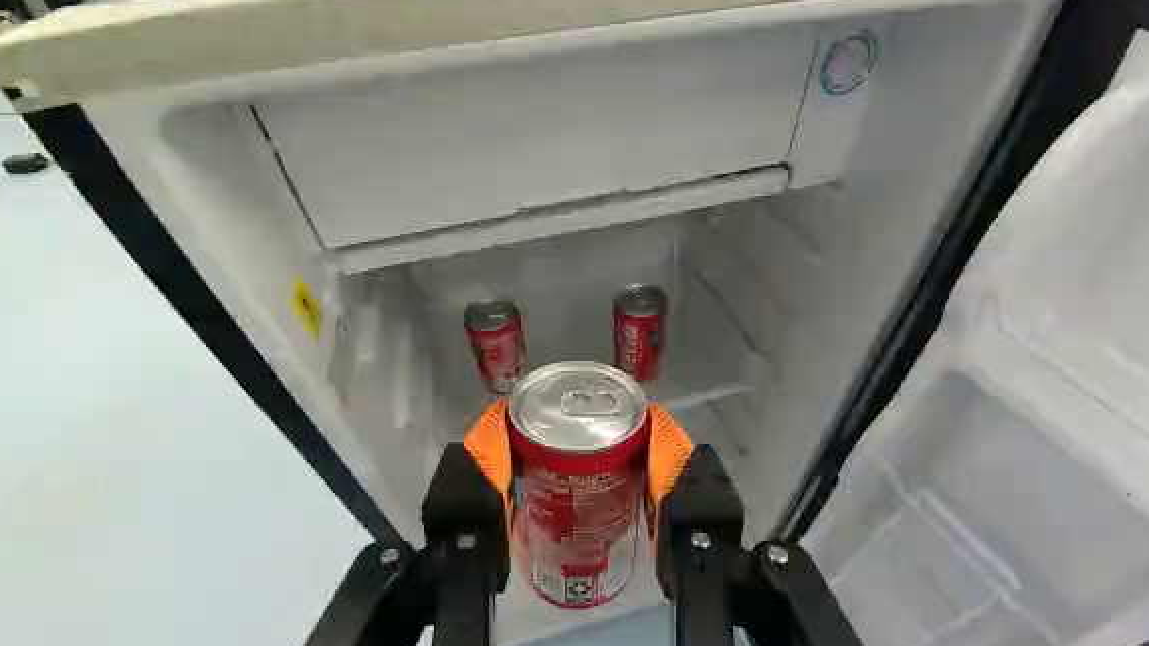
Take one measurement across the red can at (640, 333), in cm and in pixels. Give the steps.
True span: about 5.2 cm
Edges: (614, 333), (665, 333)
Span in the image = 665 - 614 = 51 px
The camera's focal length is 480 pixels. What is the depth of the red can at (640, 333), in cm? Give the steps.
Distance = focal length * true span / span in the image = 480 * 5.2 / 51 = 48.9 cm
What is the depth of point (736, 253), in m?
0.564
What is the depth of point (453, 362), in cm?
65.7
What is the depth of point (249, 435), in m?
1.016
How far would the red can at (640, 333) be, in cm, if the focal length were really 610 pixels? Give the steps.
Distance = focal length * true span / span in the image = 610 * 5.2 / 51 = 62.2 cm
